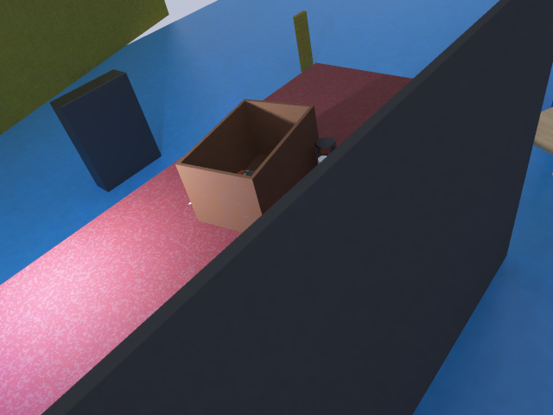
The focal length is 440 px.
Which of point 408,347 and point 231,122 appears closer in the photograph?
point 408,347

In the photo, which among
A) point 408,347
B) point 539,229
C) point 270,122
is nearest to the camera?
point 408,347

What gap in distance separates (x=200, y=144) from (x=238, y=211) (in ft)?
0.778

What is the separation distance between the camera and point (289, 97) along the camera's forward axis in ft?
6.206

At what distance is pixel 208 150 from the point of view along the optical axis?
1335 millimetres

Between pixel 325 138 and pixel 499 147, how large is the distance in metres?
0.515

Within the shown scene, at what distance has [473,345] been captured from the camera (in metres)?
1.769

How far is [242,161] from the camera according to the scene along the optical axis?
1.508m

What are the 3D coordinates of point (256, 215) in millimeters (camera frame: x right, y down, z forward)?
(-56, 23, 1208)

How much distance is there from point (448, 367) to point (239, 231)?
1.056 metres

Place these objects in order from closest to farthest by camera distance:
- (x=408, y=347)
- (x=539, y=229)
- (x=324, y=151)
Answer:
(x=408, y=347), (x=324, y=151), (x=539, y=229)

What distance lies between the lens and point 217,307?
20.34 inches

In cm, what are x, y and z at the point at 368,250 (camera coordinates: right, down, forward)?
(16.9, 7.9, 80.1)

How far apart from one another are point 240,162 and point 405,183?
0.773 metres

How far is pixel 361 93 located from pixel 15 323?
1457mm

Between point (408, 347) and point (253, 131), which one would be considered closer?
point (408, 347)

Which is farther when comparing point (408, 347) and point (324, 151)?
point (324, 151)

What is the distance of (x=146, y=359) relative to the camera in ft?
1.492

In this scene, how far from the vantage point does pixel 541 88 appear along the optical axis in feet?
4.754

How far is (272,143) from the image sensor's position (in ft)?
5.002

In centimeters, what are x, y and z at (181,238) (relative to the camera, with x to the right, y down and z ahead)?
(-29.1, 9.4, 132.8)

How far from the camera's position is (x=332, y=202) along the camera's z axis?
642 mm

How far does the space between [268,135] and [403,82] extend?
68.5cm
